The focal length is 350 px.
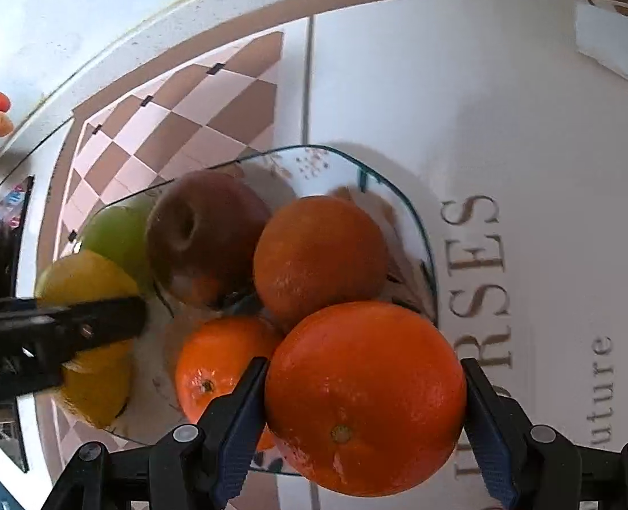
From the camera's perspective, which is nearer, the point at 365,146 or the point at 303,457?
the point at 303,457

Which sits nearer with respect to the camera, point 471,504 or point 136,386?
point 471,504

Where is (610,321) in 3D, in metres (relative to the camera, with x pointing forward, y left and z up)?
(0.123, -0.142, -0.031)

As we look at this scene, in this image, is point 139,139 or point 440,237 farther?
point 139,139

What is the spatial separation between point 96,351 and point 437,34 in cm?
26.6

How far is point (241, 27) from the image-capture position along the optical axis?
260 mm

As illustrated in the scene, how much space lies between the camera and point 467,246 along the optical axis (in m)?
0.159

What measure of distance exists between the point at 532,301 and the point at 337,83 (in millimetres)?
173

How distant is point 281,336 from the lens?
5.63 inches

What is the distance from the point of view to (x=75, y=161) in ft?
1.048

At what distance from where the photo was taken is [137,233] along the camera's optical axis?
0.620ft

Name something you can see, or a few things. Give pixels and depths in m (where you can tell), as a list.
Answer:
- orange (366, 399): 0.083 m
- glass plate (309, 155)
- white printed panel (565, 172): 0.146 m
- brownish apple (206, 234): 0.141 m

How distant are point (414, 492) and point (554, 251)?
0.459ft

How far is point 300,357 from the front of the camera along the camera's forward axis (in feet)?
0.308

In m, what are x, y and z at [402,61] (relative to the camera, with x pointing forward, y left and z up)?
(0.195, -0.052, 0.125)

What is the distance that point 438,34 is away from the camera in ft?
0.626

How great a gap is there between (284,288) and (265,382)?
32 mm

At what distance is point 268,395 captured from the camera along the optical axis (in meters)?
0.098
